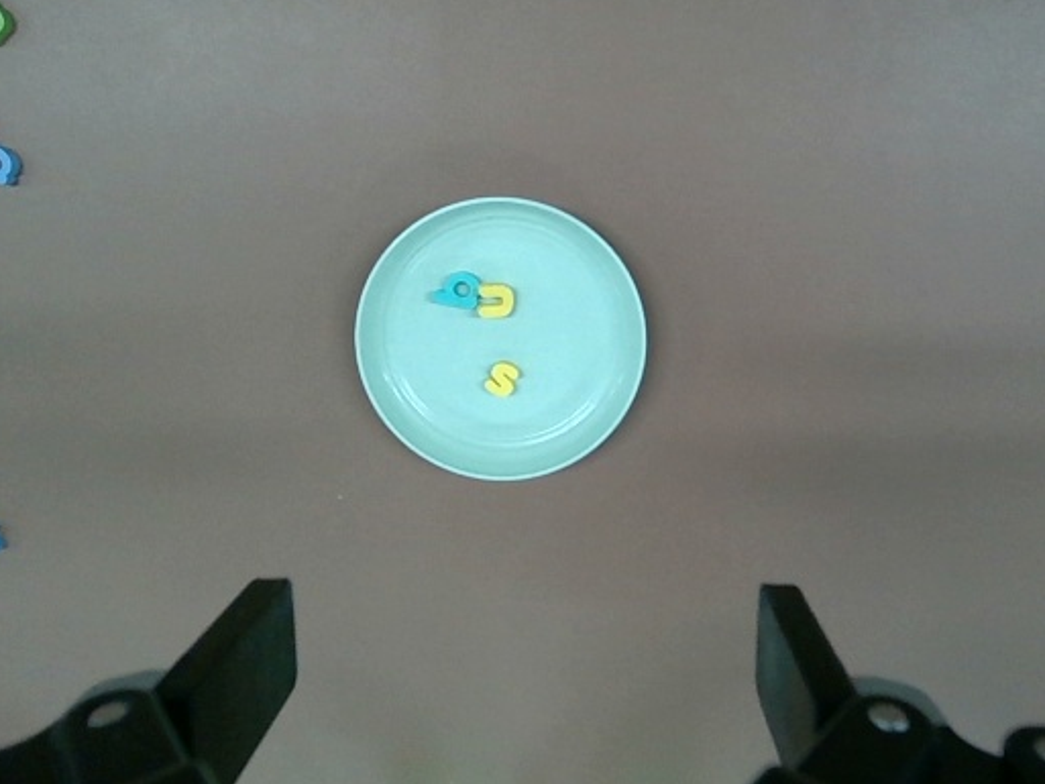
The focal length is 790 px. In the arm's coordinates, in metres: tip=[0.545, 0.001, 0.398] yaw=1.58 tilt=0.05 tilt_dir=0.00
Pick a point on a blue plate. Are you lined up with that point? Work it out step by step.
Blue plate: pixel (573, 341)
Where the gripper would land: (564, 304)
Gap right in the image ≈ 0.006 m
Gap up in the image ≈ -0.026 m
Image right, in the arm's axes = (cos(yaw), sin(yaw)) = (cos(1.58), sin(1.58)) = (-0.009, 1.000)
Image up, in the arm's axes = (-sin(yaw), cos(yaw)) = (-1.000, -0.009)
Move = gap right × image right + gap up × image up = 0.006 × (-0.009, 1.000) + (-0.026) × (-1.000, -0.009) = (0.026, 0.006) m
Target = tip + move = (0.545, 0.001) + (0.026, 0.006) = (0.571, 0.007) m
Distance to move = √(0.026² + 0.006²) = 0.027 m
Lined up (within 0.02 m)? 0.027 ≥ 0.02, so no
